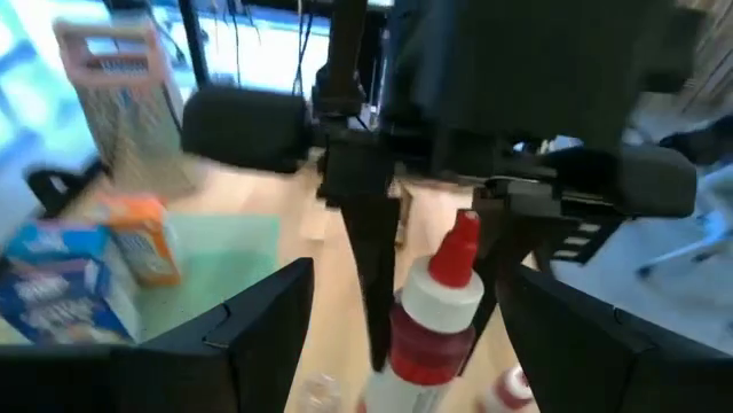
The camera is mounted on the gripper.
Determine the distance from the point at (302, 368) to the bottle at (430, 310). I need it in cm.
35.0 cm
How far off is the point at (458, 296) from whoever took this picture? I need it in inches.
4.9 in
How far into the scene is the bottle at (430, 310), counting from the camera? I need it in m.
0.124 m
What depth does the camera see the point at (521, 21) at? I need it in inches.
3.1 in
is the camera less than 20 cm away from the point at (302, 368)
no
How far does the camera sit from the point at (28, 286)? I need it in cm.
32.0 cm
